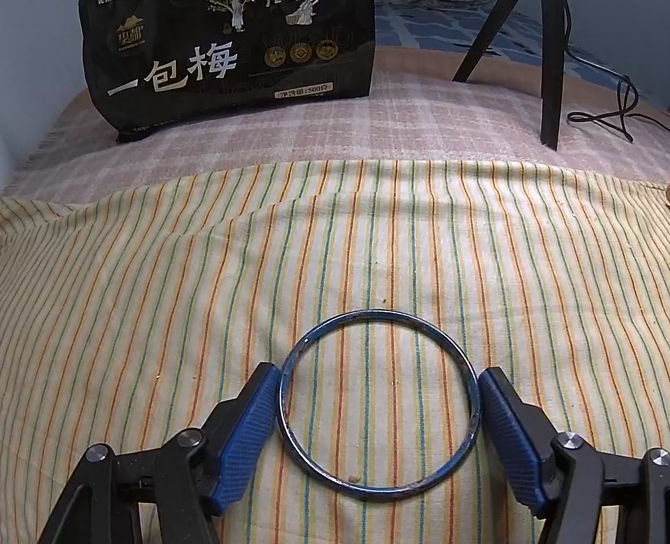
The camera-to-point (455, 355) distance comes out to 11.6 centimetres.
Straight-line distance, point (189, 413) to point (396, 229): 11.6 centimetres.
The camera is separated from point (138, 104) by 22.2 centimetres.
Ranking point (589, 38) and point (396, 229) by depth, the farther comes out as point (589, 38).
